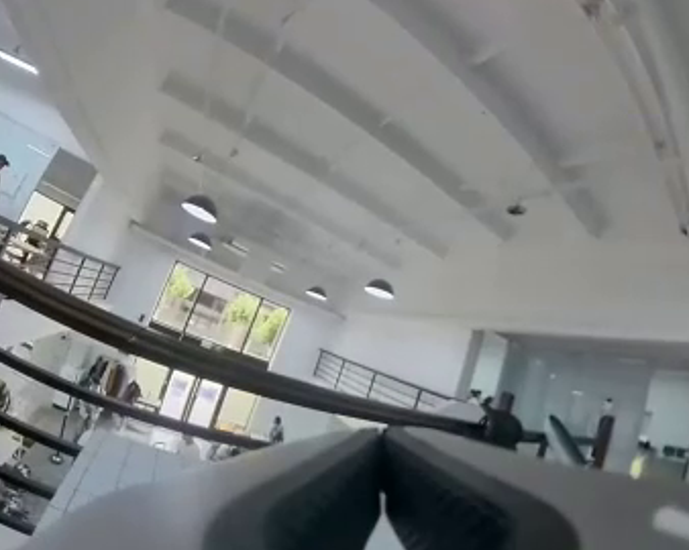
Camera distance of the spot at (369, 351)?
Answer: The camera sees the spot at (369, 351) at a depth of 6.26m.
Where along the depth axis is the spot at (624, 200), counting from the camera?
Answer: The spot at (624, 200) is at a depth of 2.72m.
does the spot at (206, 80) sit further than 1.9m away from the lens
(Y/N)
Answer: Y
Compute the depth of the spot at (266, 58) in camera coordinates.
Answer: The depth of the spot at (266, 58) is 2.90m.
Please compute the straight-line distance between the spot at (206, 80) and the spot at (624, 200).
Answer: Straight-line distance, the spot at (206, 80) to the spot at (624, 200): 5.53m.
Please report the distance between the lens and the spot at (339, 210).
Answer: Relative to the camera, the spot at (339, 210) sits at a depth of 5.66m.
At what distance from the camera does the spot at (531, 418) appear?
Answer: The distance between the lens and the spot at (531, 418) is 4.54m.
